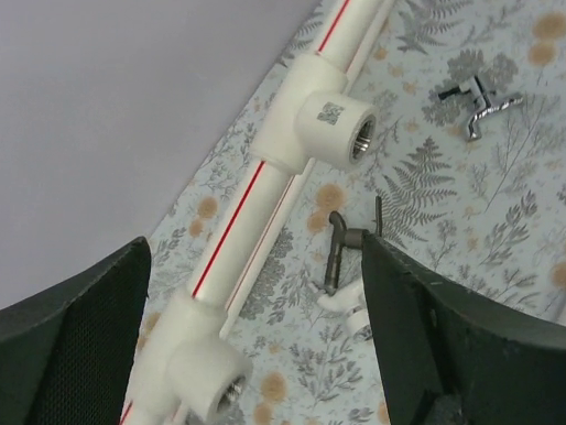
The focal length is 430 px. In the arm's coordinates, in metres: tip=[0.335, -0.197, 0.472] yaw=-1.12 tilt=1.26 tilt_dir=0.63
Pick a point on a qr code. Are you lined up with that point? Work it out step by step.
Qr code: at (330, 112)
Spot straight below the gripper: (442, 315)
Offset right in the picture ≈ 0.010 m (as if seen from straight overhead; perspective puts the point's pixel left of the landing spot)
Offset up in the picture ≈ 0.077 m
Picture right, in the arm's axes = (cos(yaw), sin(yaw)) = (cos(-1.12), sin(-1.12)) = (0.436, -0.900)
Picture up, in the arm's axes = (-sin(yaw), cos(yaw)) = (0.900, 0.436)
Move = offset right × picture right + offset up × picture up = 0.010 × (0.436, -0.900) + 0.077 × (0.900, 0.436) = (0.074, 0.025) m
Goal = tip + move = (0.335, -0.197) + (0.074, 0.025) = (0.409, -0.172) m
Length of the move = √(0.074² + 0.025²) = 0.078 m
Lined up (within 0.02 m)? 0.078 ≥ 0.02, so no
